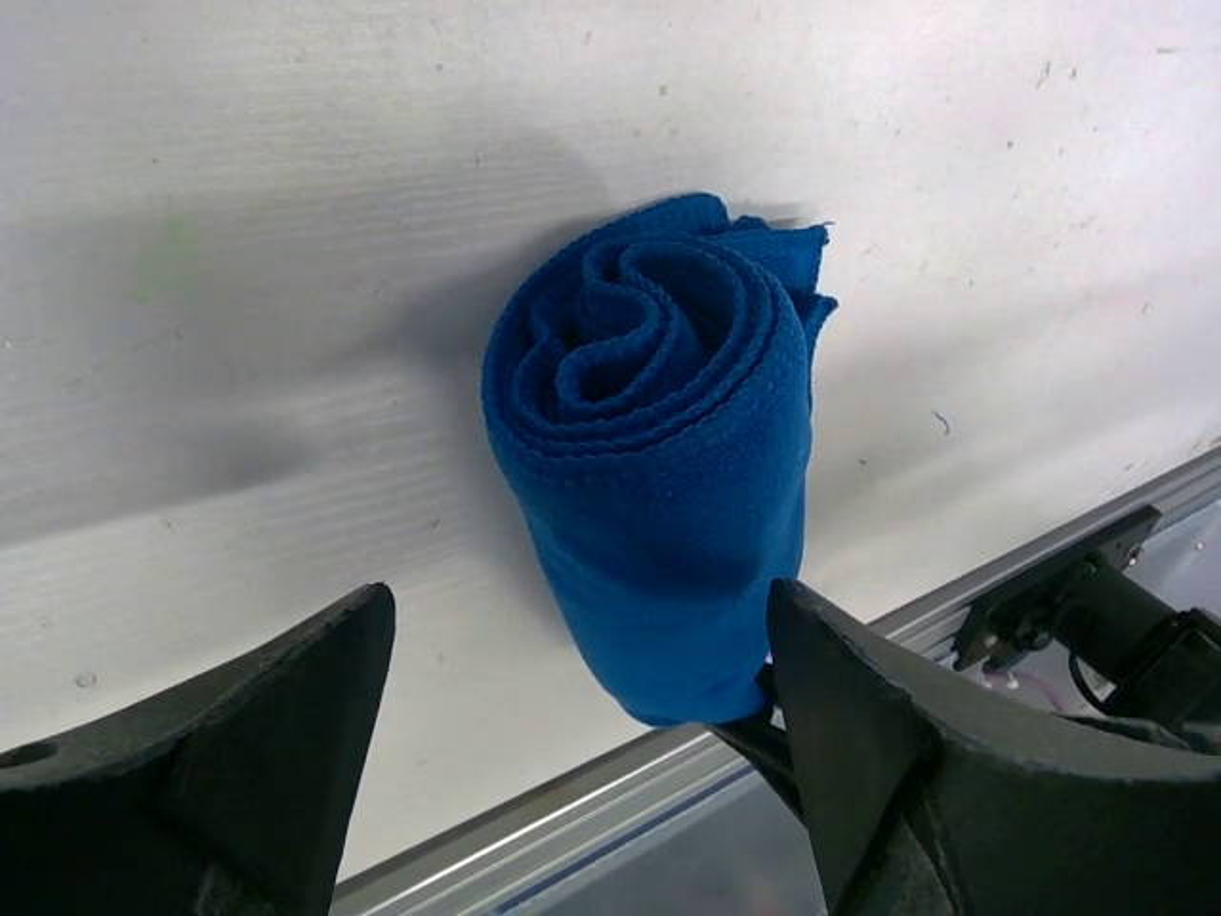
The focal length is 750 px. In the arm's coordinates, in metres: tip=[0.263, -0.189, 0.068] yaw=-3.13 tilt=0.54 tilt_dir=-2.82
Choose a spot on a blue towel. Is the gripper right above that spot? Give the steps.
Blue towel: at (651, 401)
Spot straight below the gripper: (569, 569)
Error right in the image ≈ 0.020 m
Error up in the image ≈ 0.032 m
Image right, in the arm's axes = (cos(yaw), sin(yaw)) = (cos(-3.13), sin(-3.13)) = (-1.000, -0.012)
Image up, in the arm's axes = (-sin(yaw), cos(yaw)) = (0.012, -1.000)
Move = error right * image right + error up * image up = 0.020 * (-1.000, -0.012) + 0.032 * (0.012, -1.000) = (-0.020, -0.032) m
Target = tip + move = (0.263, -0.189) + (-0.020, -0.032) = (0.243, -0.221) m
Length of the move = sqrt((-0.020)^2 + (-0.032)^2) = 0.038 m
Lined up (within 0.02 m)? 0.038 >= 0.02, so no
